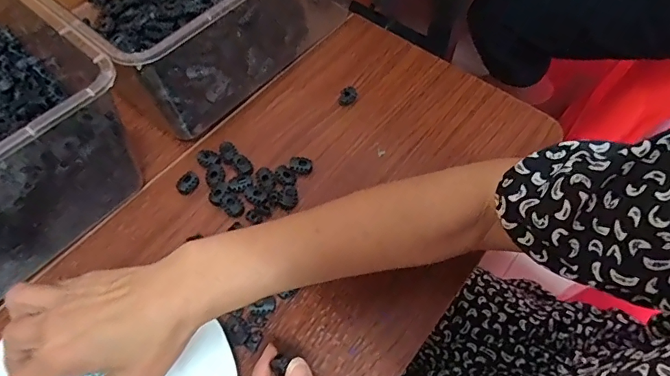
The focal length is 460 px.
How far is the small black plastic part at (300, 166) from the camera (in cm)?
45.0
